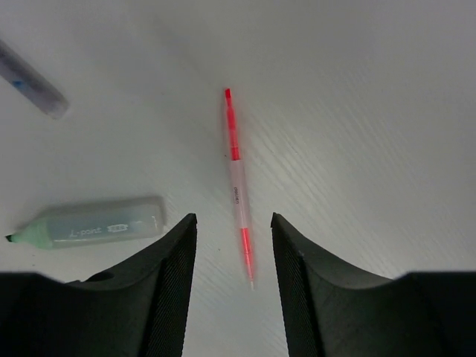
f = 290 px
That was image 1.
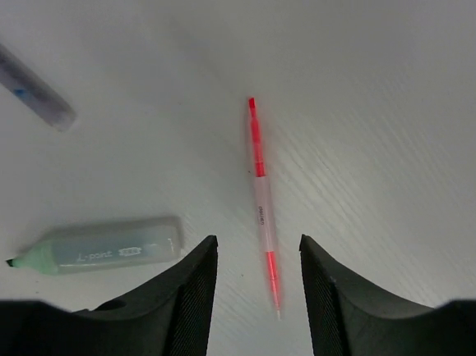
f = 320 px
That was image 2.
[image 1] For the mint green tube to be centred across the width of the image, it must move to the right.
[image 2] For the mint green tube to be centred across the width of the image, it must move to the right.
